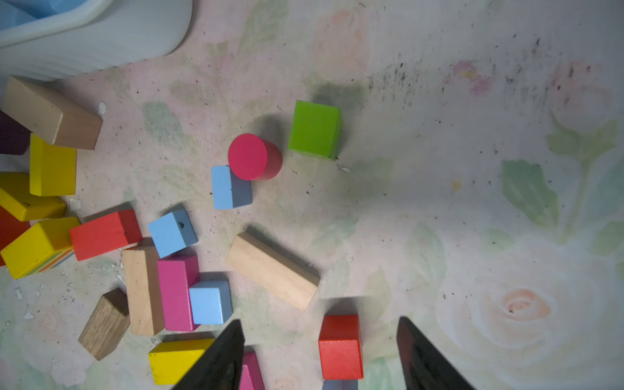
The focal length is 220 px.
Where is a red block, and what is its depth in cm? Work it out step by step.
Location: (339, 337)
Edge pixels: (319, 349), (360, 346)
Apparent size = √((360 − 319)² + (349 − 346)²) = 41 px
Physical size ≈ 2.9 cm
Distance = focal length × physical size ÷ apparent size = 220 × 2.9 ÷ 41 = 15.6 cm
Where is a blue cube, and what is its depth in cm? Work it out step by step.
Location: (172, 230)
Edge pixels: (165, 215), (179, 250)
Apparent size = √((179 − 165)² + (250 − 215)²) = 38 px
Physical size ≈ 3.0 cm
Distance = focal length × physical size ÷ apparent size = 220 × 3.0 ÷ 38 = 17.4 cm
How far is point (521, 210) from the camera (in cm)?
15.3
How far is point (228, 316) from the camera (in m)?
0.19
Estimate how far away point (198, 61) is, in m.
0.18
